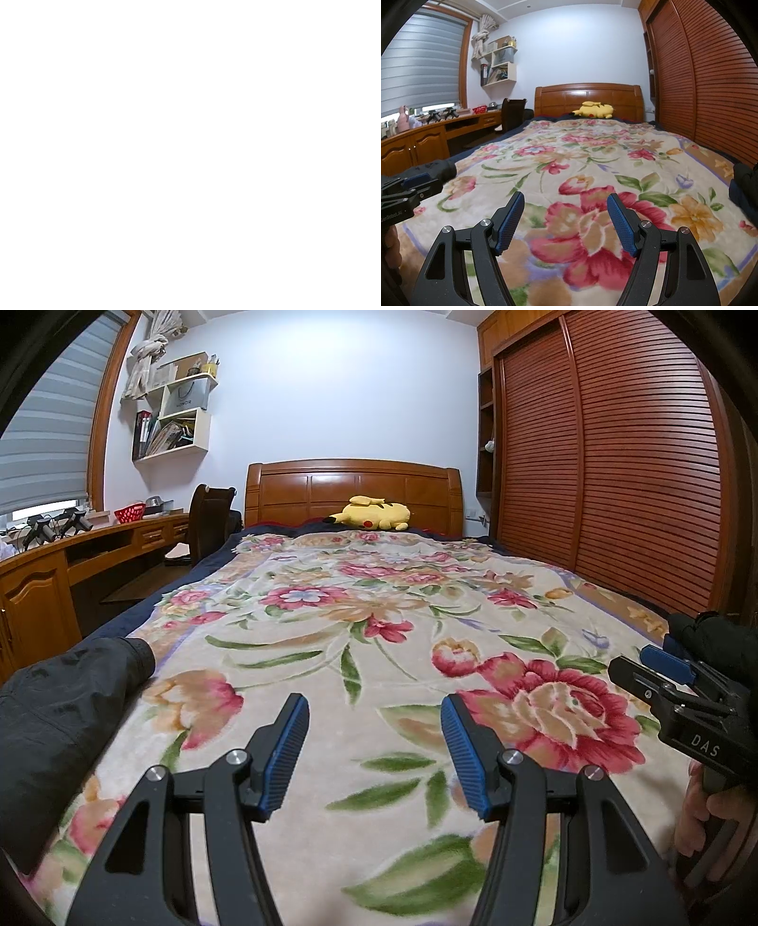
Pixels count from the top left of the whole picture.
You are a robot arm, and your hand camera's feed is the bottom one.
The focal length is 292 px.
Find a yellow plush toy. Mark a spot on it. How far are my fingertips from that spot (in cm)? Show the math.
Where the fingertips would meet: pixel (376, 701), depth ≈ 13.1 cm
Yellow plush toy: pixel (374, 514), depth ≈ 161.7 cm
Ahead = object depth − fingertip depth = 161.7 − 13.1 = 148.6 cm
Right of the fingertips ≈ -0.9 cm
Down from the fingertips ≈ -67.9 cm
Distance = √(ahead² + right² + down²) = √(148.6² + (-0.9)² + (-67.9)²) = 163.4 cm
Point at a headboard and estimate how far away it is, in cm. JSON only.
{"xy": [353, 493], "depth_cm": 175.8}
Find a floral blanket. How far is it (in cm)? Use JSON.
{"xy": [380, 603], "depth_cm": 65.3}
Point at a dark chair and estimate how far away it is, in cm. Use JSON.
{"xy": [208, 518], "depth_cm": 114.0}
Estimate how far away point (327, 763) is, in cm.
24.5
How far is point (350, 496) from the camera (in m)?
1.76
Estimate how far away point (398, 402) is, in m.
1.63
